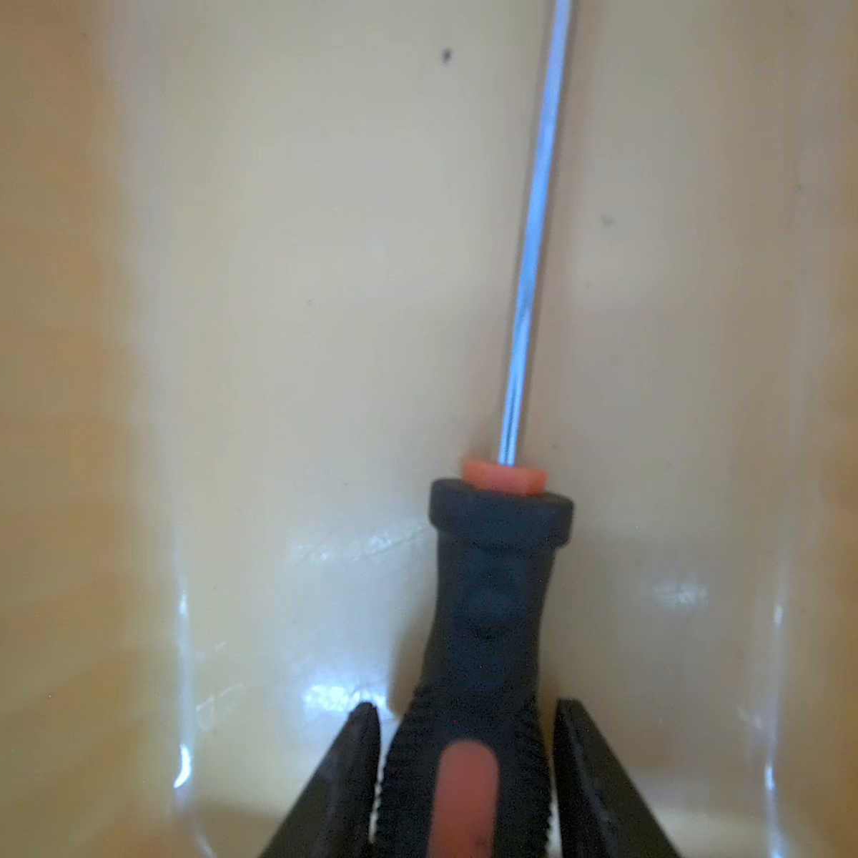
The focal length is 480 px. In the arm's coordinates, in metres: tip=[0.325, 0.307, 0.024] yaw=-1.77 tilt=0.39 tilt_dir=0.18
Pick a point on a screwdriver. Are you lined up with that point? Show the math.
Screwdriver: pixel (468, 748)
Spot straight below the gripper: (463, 726)
Offset right in the picture ~ 0.003 m
Offset up in the picture ~ 0.005 m, after correcting for the viewing angle (in raw pixels, the point is below the landing spot)
Picture right, in the arm's axes = (cos(yaw), sin(yaw)) = (cos(-1.77), sin(-1.77)) = (-0.198, -0.980)
Picture up, in the arm's axes = (-sin(yaw), cos(yaw)) = (0.980, -0.198)
Move = offset right * picture right + offset up * picture up = 0.003 * (-0.198, -0.980) + 0.005 * (0.980, -0.198) = (0.004, -0.004) m
New position = tip + move = (0.325, 0.307) + (0.004, -0.004) = (0.329, 0.303) m
Distance to move = sqrt(0.004**2 + (-0.004)**2) = 0.006 m
Lined up (within 0.02 m)? 0.006 < 0.02, so yes
